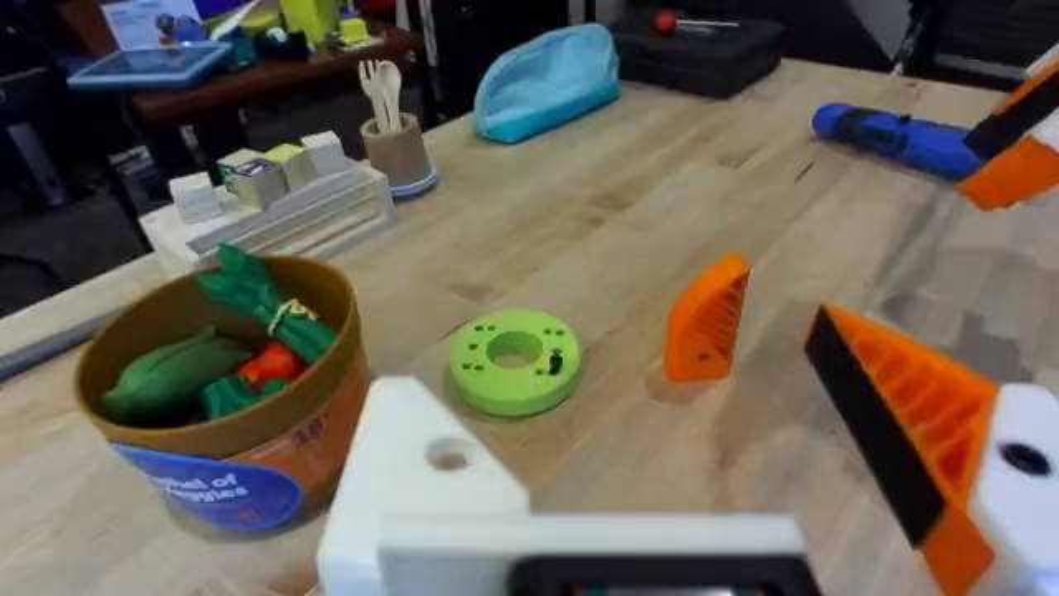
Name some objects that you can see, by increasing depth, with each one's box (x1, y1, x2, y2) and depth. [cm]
1. brown cup: [74, 257, 369, 517], 29.4 cm
2. green toy vegetable: [103, 326, 252, 424], 31.1 cm
3. green toy vegetable: [200, 374, 260, 421], 31.4 cm
4. green toy vegetable: [199, 245, 336, 364], 33.7 cm
5. red toy tomato: [237, 341, 303, 389], 33.8 cm
6. orange plastic wedge: [665, 253, 750, 382], 36.5 cm
7. green round disc: [448, 311, 581, 417], 41.7 cm
8. white block: [301, 131, 346, 175], 55.0 cm
9. blue cylindrical object: [812, 103, 985, 180], 56.9 cm
10. brown cup: [361, 113, 432, 187], 60.1 cm
11. light blue pouch: [473, 23, 621, 144], 72.8 cm
12. red screwdriver: [655, 12, 740, 35], 82.4 cm

